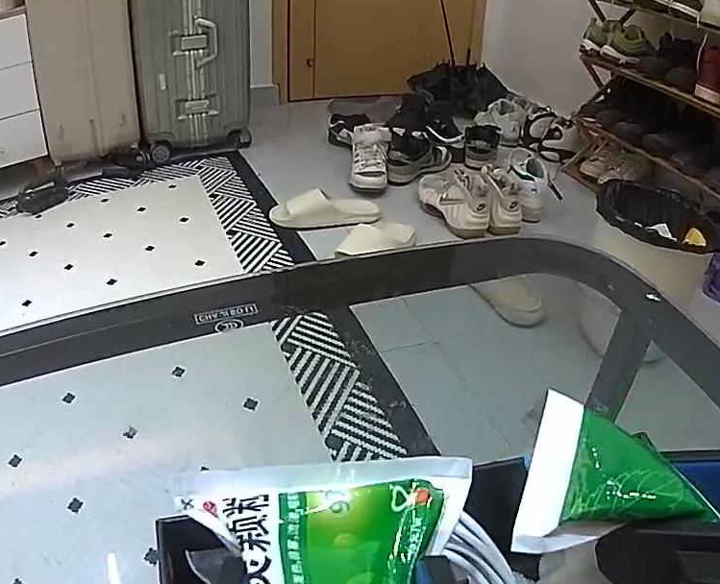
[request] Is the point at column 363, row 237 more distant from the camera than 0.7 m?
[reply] Yep.
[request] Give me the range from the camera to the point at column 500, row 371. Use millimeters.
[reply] 1012 mm.
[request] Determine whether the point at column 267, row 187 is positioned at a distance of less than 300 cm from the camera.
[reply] Yep.
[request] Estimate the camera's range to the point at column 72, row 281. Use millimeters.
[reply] That's 1192 mm.
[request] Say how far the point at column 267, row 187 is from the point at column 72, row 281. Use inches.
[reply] My estimate is 23.8 in.
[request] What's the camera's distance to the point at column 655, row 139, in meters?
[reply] Estimated at 1.504 m.
